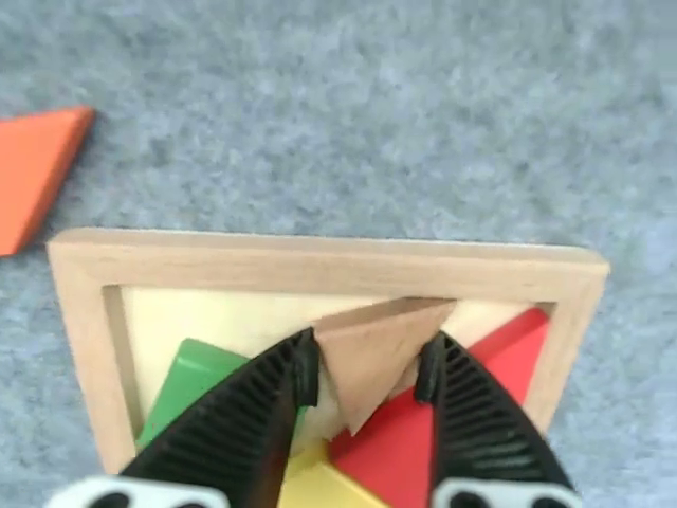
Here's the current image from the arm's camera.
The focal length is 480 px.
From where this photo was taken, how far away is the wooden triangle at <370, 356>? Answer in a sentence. The wooden triangle at <370, 356> appears at a camera distance of 11.0 centimetres.
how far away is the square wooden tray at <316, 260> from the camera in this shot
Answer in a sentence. From the lens, the square wooden tray at <316, 260> is about 10.3 centimetres away.
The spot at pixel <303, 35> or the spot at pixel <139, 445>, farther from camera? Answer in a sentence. Out of the spot at pixel <303, 35> and the spot at pixel <139, 445>, the one further from the camera is the spot at pixel <139, 445>.
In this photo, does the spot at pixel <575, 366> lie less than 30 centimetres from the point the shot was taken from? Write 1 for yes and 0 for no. 1
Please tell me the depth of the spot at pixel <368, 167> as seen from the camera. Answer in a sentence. Measured from the camera, the spot at pixel <368, 167> is 10.1 centimetres away.
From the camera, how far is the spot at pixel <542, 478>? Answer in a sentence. The camera sees the spot at pixel <542, 478> at a depth of 7.7 centimetres.
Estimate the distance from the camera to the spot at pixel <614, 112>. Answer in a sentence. From where the picture was taken, the spot at pixel <614, 112> is about 9.6 centimetres away.
